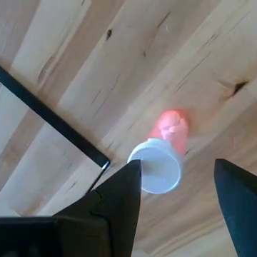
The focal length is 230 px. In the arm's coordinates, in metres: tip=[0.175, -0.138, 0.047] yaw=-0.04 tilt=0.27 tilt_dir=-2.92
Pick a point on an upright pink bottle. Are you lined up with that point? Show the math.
Upright pink bottle: pixel (160, 158)
Spot straight below the gripper: (181, 167)
Offset right in the image: about -0.009 m
Offset up in the image: about 0.006 m
Image right, in the arm's axes = (cos(yaw), sin(yaw)) = (cos(-0.04), sin(-0.04)) = (0.999, -0.040)
Image up, in the arm's axes = (-sin(yaw), cos(yaw)) = (0.040, 0.999)
Move = offset right * image right + offset up * image up = -0.009 * (0.999, -0.040) + 0.006 * (0.040, 0.999) = (-0.009, 0.006) m
Target = tip + move = (0.175, -0.138) + (-0.009, 0.006) = (0.166, -0.132) m
Distance to move = sqrt((-0.009)^2 + 0.006^2) = 0.011 m
Lined up (within 0.02 m)? 0.011 < 0.02, so yes
